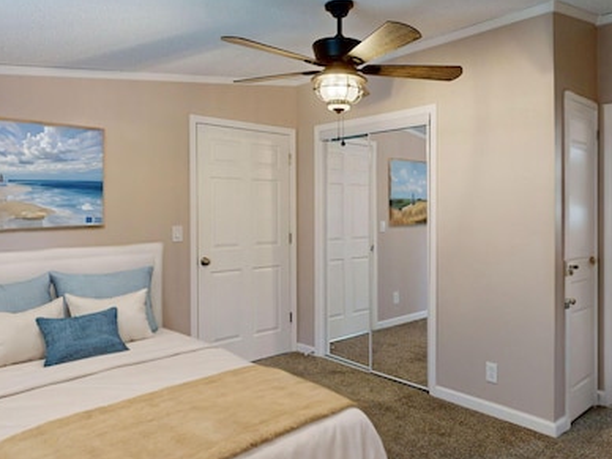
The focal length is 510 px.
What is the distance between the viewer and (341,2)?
2681 mm

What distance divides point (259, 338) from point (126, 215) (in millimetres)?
1591

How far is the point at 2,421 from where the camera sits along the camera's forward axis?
2198 mm

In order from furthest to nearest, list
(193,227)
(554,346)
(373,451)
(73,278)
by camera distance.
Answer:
1. (193,227)
2. (73,278)
3. (554,346)
4. (373,451)

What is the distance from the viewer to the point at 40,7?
266 centimetres

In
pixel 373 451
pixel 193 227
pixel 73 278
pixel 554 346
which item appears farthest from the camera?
pixel 193 227

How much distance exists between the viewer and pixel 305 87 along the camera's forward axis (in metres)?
4.69

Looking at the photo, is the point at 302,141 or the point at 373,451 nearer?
the point at 373,451

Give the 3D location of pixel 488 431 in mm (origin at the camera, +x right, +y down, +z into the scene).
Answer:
(1117, 1231, 3073)

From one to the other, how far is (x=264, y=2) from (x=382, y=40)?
0.86 m

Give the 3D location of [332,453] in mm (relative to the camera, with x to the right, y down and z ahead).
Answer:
(111, 891, 2077)

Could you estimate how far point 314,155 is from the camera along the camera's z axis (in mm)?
4641

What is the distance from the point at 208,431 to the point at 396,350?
2.78 metres

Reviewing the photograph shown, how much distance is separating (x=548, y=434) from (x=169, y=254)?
297 cm

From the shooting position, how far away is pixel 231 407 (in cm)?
222

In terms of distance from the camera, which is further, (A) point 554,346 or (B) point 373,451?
(A) point 554,346

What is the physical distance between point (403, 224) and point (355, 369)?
131cm

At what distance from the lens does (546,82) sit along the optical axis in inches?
114

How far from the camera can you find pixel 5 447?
77.1 inches

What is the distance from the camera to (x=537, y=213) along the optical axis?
2.99 m

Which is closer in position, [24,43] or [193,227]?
[24,43]

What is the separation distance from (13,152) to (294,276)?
242 centimetres

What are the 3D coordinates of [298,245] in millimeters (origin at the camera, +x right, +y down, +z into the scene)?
(-52, 144, 4838)
